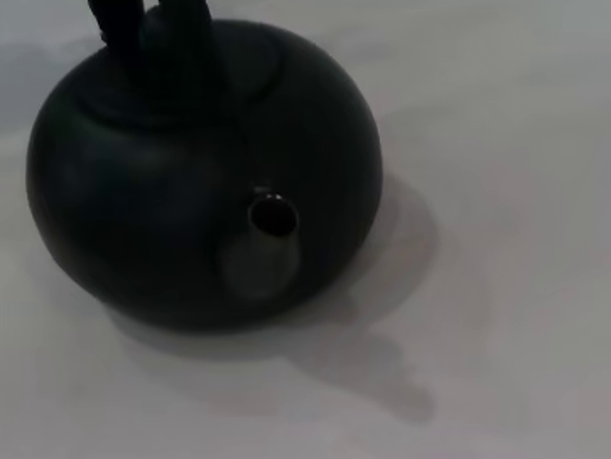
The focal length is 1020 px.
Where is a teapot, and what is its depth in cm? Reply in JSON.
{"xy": [205, 171], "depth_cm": 34.2}
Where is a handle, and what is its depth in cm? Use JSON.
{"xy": [179, 10], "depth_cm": 31.8}
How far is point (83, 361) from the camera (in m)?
0.396
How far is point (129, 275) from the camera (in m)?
0.358
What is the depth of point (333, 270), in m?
0.386
